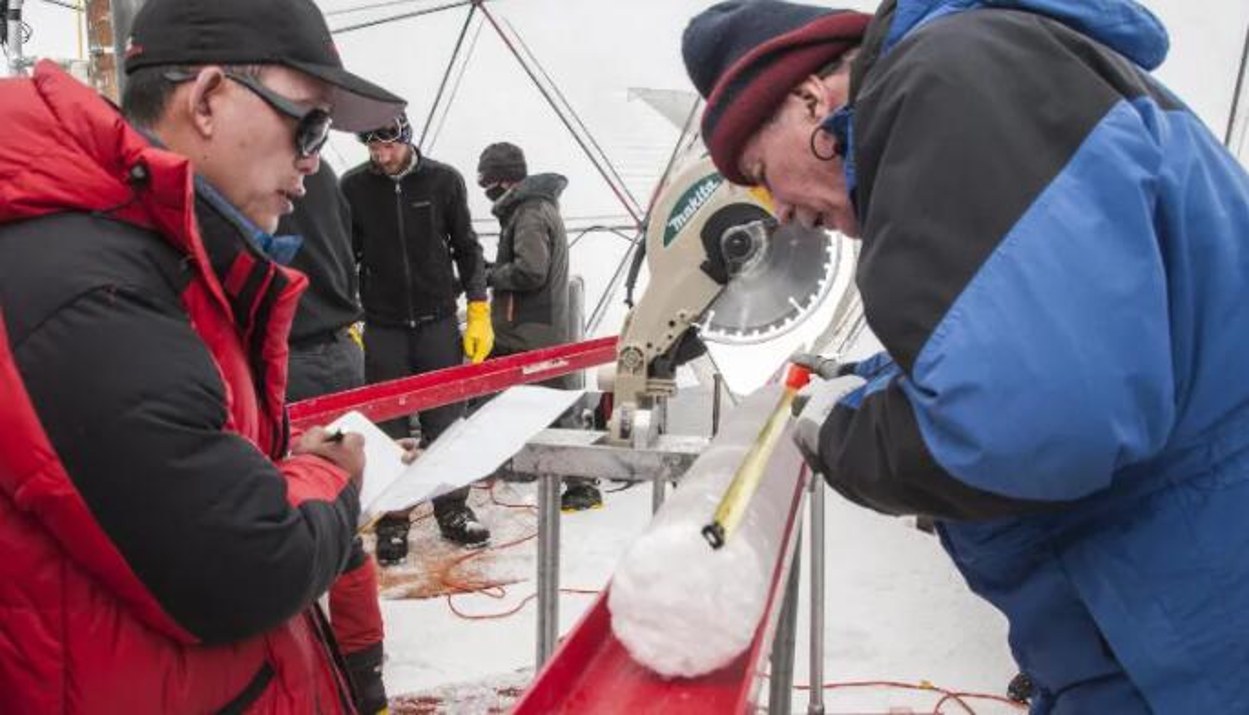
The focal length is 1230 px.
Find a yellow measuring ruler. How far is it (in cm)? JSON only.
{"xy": [753, 464], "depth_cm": 184.4}
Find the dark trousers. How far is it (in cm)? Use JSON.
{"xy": [416, 362], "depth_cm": 499.5}
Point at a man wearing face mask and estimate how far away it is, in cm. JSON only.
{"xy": [418, 294], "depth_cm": 489.6}
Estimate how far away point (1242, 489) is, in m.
1.516
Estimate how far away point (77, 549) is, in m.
1.596
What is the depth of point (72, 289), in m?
1.559
